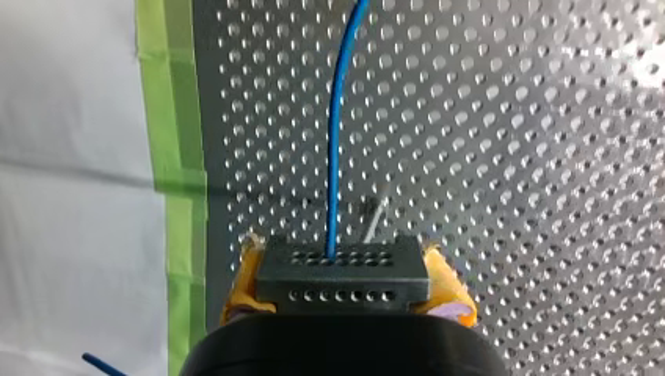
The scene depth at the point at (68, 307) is fifty-one centimetres.
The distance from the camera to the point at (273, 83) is thirty-eight centimetres.
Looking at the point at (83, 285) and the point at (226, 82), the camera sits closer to the point at (226, 82).
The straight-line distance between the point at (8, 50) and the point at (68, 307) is twenty-seven centimetres.
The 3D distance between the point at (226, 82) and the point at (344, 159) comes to eleven centimetres.
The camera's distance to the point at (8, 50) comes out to forty-two centimetres.
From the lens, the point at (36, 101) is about forty-three centimetres away.
